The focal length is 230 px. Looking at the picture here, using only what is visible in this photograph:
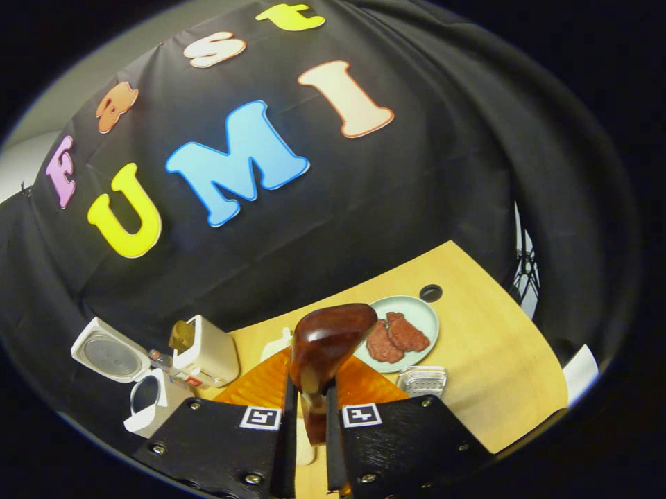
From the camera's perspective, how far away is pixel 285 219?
1.979 feet

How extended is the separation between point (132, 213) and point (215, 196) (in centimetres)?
31.7

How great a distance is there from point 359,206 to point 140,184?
0.68 m

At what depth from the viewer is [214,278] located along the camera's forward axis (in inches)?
25.58

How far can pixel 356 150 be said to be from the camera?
21.16 inches

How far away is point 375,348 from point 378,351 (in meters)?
0.01

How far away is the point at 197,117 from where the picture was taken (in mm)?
428

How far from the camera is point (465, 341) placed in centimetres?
33.8

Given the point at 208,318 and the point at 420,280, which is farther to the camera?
the point at 208,318

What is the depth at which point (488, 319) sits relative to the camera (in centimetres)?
34.6

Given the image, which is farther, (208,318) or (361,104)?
(208,318)

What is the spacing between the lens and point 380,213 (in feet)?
2.06

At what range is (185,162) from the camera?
1.577ft

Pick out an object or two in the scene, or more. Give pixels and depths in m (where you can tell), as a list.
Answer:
- bench [487,360]
- wooden spoon [323,343]: 0.073 m

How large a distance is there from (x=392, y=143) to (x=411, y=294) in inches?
17.71

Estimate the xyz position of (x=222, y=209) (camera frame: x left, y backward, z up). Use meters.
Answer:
(0.309, -0.566, 0.130)

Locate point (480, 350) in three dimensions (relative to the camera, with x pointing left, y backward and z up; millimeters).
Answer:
(-280, -304, -205)
